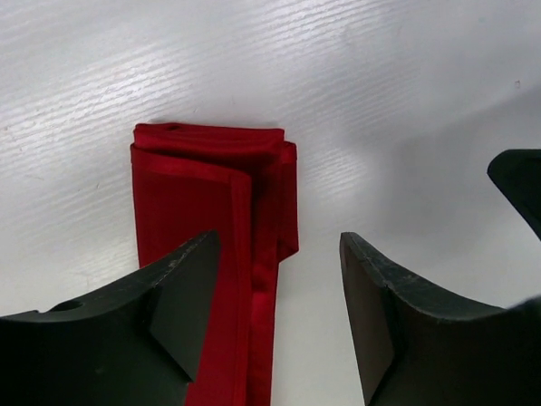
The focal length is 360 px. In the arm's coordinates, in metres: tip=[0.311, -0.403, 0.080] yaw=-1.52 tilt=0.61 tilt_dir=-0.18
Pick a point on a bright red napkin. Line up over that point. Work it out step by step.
Bright red napkin: pixel (222, 178)
Spot straight below the gripper: (268, 207)
Error right in the image: about -0.023 m
Error up in the image: about 0.017 m
Image right, in the arm's axes = (cos(yaw), sin(yaw)) = (cos(-1.52), sin(-1.52)) = (0.051, -0.999)
Image up, in the arm's axes = (-sin(yaw), cos(yaw)) = (0.999, 0.051)
Move = error right * image right + error up * image up = -0.023 * (0.051, -0.999) + 0.017 * (0.999, 0.051) = (0.016, 0.024) m
New position = tip + move = (0.311, -0.403) + (0.016, 0.024) = (0.327, -0.379) m
Length of the move = sqrt(0.016^2 + 0.024^2) = 0.029 m
Lined up before the move (within 0.02 m)? 0.029 >= 0.02, so no
